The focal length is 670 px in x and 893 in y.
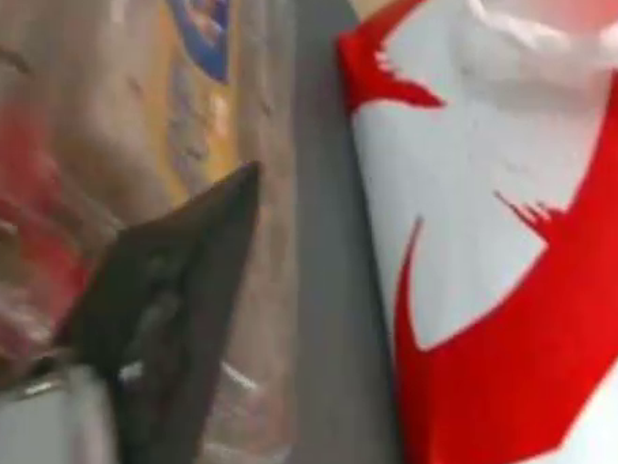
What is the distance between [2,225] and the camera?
0.14m

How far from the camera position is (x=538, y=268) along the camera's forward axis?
26.7 cm

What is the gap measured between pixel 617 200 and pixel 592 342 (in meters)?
0.04

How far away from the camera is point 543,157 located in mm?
272

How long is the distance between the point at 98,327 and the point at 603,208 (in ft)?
0.70

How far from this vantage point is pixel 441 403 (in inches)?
11.42

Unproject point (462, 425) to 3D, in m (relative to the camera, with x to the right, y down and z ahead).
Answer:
(0.067, 0.063, 0.283)

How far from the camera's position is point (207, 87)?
0.23 meters

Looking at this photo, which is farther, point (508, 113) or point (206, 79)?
point (508, 113)

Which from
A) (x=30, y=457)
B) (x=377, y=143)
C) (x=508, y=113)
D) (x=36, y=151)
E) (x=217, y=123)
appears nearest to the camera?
(x=30, y=457)

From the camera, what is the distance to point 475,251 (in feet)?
0.95

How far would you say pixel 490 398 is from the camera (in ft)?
0.90

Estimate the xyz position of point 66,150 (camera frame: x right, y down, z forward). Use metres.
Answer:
(-0.057, -0.015, 0.168)

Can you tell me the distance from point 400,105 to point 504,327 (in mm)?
118

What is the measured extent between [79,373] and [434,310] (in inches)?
9.11

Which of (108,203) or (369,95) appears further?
(369,95)

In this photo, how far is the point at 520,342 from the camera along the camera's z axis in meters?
0.27

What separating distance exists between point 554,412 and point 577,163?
0.08 m

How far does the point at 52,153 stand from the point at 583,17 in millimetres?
219

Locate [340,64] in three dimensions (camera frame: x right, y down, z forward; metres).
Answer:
(0.022, -0.081, 0.429)

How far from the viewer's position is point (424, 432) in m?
0.29

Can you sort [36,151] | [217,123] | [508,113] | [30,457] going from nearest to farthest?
[30,457]
[36,151]
[217,123]
[508,113]

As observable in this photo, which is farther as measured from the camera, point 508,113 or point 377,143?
point 377,143
